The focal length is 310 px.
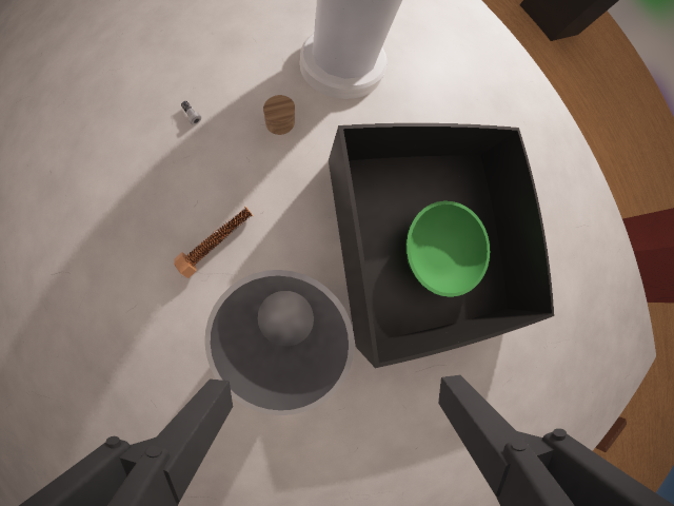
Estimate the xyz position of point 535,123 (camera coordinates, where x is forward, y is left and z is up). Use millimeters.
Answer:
(321, -255, 166)

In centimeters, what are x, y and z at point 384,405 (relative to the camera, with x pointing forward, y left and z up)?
(26.8, -4.5, -14.3)

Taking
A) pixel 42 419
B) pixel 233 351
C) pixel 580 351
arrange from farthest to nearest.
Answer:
1. pixel 580 351
2. pixel 42 419
3. pixel 233 351

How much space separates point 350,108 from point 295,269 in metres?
0.17

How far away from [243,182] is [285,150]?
0.05 m

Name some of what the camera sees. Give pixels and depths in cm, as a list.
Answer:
- bolt [209, 245]: 24.6 cm
- cup [279, 342]: 25.7 cm
- bin [387, 211]: 28.0 cm
- bowl [448, 249]: 28.1 cm
- cylinder [279, 114]: 25.0 cm

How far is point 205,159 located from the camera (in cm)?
26.5

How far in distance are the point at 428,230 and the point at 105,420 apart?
38.0 centimetres

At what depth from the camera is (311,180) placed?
10.87 inches

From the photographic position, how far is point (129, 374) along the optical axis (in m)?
0.24

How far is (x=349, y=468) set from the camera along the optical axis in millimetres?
258

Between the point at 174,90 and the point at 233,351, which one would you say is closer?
the point at 233,351

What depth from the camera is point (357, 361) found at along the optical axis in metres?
0.27

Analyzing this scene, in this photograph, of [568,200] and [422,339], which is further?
[568,200]

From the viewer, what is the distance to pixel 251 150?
271 millimetres

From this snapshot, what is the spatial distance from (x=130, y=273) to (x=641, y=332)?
0.71 m

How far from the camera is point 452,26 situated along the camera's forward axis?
1.047 ft

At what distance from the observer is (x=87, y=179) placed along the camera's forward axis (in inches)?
9.69
